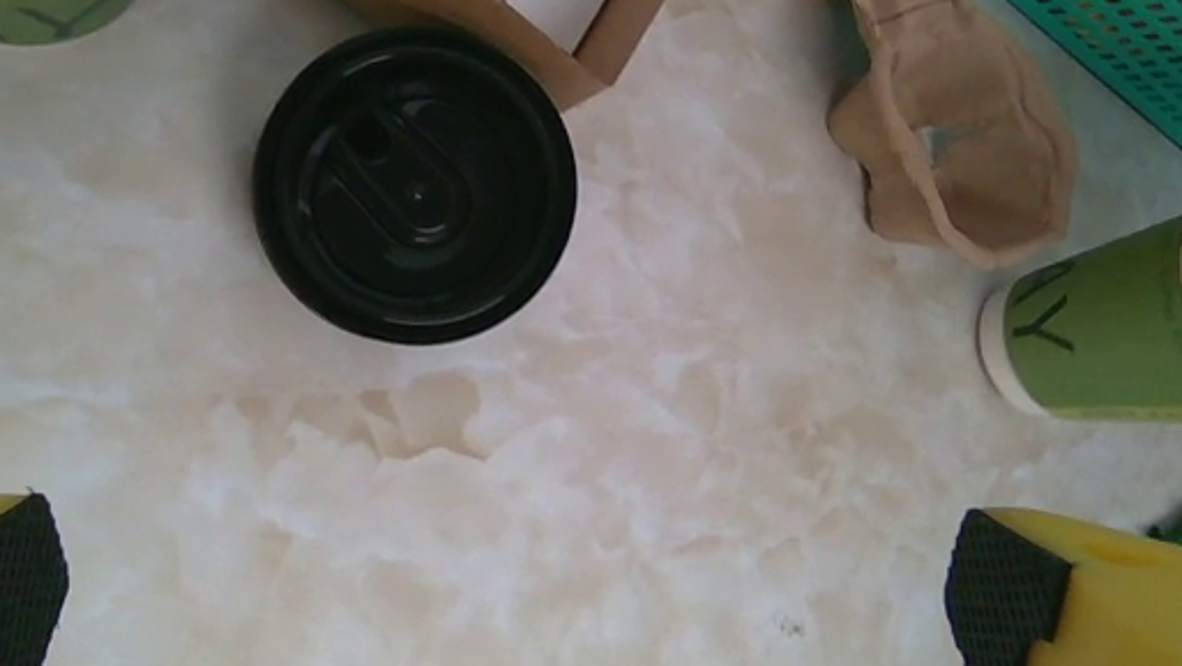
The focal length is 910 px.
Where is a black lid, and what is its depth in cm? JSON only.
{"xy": [413, 169], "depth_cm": 26.8}
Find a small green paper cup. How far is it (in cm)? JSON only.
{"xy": [1130, 330], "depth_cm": 32.5}
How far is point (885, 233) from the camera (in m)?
0.380
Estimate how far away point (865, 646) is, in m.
0.343
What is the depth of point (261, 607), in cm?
25.0
